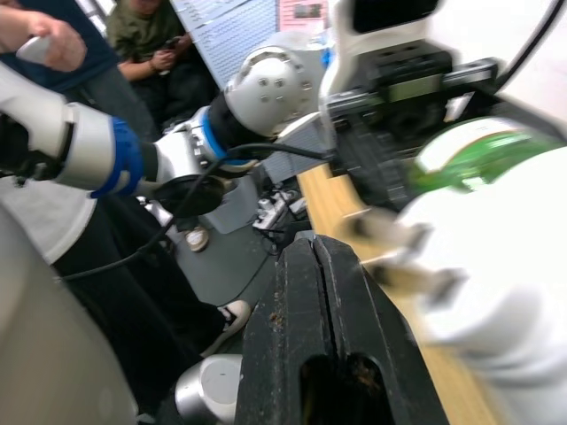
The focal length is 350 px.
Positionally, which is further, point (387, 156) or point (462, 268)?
point (387, 156)

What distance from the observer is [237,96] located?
0.261 m

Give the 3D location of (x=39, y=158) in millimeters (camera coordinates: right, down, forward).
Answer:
(-177, -39, 249)

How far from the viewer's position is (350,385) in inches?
2.39

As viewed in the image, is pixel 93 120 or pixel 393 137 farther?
pixel 93 120

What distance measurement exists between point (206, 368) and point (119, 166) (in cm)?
26.0

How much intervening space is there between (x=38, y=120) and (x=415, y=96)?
252 millimetres

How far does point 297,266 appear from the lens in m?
0.080

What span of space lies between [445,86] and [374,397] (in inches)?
5.29

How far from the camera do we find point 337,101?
149mm

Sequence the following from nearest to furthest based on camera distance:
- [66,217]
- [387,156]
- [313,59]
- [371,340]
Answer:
[371,340] < [387,156] < [313,59] < [66,217]

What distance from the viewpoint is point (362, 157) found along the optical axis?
13.1 cm

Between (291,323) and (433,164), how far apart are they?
0.218 ft

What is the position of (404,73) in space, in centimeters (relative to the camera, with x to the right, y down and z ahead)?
(5.0, -5.7, 14.1)

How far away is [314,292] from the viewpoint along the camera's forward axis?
0.235ft

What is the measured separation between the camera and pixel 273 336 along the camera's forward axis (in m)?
0.065

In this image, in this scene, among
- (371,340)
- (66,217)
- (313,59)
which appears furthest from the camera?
(66,217)

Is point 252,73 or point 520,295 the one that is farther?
point 252,73

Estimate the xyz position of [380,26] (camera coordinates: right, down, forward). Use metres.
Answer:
(0.044, -0.084, 0.153)

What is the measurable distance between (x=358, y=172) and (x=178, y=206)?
229 mm

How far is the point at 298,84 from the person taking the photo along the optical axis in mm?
249

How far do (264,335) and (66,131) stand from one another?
263 mm

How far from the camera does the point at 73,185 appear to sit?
0.917 ft
